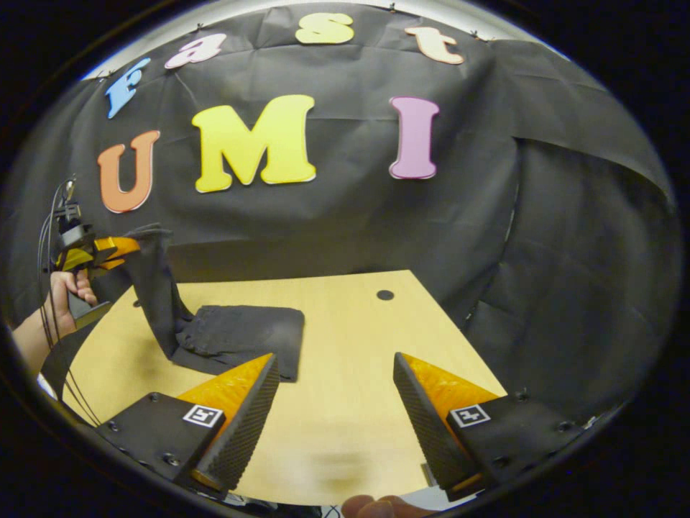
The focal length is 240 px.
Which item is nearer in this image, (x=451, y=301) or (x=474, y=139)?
(x=474, y=139)

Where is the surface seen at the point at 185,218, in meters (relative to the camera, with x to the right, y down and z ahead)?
(-0.525, -0.157, 0.625)

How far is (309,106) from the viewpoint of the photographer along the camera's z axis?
54.0 cm

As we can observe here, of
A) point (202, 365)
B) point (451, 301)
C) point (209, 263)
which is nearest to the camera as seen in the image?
point (202, 365)

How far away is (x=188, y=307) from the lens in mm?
631

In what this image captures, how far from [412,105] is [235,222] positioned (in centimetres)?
72.2

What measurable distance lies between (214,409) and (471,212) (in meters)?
0.93

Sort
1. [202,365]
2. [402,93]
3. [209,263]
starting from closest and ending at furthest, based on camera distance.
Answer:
[202,365] → [402,93] → [209,263]

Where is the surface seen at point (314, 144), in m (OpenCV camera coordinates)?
(-0.086, -0.376, 0.593)

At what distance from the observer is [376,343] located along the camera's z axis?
1.793 feet

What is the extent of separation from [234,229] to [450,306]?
94.5 centimetres

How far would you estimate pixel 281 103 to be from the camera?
52.0 cm

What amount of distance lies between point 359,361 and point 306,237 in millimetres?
447

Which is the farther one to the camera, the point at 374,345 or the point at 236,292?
the point at 236,292

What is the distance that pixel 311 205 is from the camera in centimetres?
67.0

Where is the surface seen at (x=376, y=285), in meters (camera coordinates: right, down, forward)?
(0.109, 0.106, 0.794)

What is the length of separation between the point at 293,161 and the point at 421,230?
19.56 inches

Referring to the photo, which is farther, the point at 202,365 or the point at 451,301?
the point at 451,301

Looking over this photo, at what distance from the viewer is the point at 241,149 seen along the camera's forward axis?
556 mm

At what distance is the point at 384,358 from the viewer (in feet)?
1.64

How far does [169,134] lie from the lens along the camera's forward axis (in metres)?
0.49

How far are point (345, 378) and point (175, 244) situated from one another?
28.84 inches

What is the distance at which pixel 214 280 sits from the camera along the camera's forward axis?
765 mm
